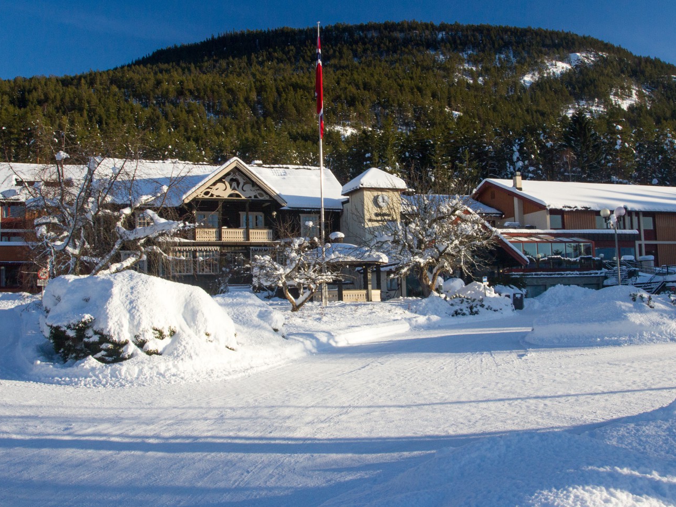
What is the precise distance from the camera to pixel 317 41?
25.2 meters

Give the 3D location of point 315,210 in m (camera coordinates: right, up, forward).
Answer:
(-1.61, 2.97, 40.00)

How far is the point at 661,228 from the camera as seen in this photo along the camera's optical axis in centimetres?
4926

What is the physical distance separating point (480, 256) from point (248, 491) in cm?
3797

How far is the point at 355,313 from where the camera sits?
81.4ft

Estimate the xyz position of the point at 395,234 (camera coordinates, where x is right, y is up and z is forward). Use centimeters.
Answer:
(322, 108, 3193)

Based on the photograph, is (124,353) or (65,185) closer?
(124,353)

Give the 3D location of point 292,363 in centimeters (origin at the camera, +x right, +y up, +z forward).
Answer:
(-109, -265, 1379)

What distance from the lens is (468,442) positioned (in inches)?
251

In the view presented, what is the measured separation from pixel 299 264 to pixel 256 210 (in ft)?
52.0

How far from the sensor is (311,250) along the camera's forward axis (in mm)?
28028

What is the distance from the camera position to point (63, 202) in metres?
16.5

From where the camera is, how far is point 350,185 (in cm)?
4072

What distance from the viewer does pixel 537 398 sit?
28.9 ft

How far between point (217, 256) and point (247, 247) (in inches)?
83.6

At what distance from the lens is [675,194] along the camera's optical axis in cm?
5415

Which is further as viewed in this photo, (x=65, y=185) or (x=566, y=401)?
(x=65, y=185)

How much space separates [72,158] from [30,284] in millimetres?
18027

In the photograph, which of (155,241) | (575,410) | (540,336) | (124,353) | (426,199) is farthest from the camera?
(426,199)

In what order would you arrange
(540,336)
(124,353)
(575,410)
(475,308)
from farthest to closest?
(475,308) → (540,336) → (124,353) → (575,410)

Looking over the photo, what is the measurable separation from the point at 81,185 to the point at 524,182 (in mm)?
41240

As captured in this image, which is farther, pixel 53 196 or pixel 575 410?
pixel 53 196

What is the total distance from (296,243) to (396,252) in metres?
11.1
